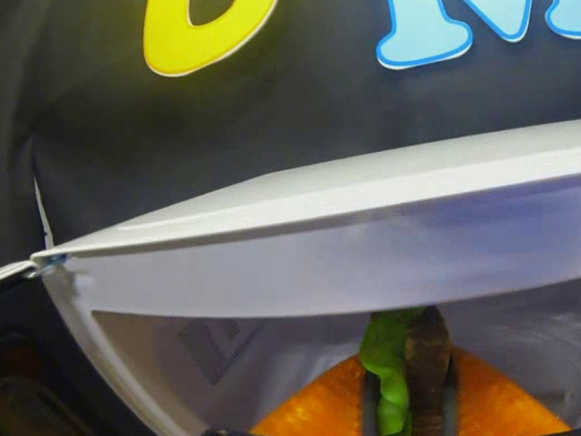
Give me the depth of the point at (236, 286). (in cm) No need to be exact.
9 centimetres
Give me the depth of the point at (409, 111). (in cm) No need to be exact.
37 centimetres
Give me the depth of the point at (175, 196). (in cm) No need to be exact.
56 centimetres
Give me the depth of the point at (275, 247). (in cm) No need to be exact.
8 centimetres
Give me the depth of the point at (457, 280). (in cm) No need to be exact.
7 centimetres
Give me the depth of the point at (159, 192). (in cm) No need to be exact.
57 centimetres
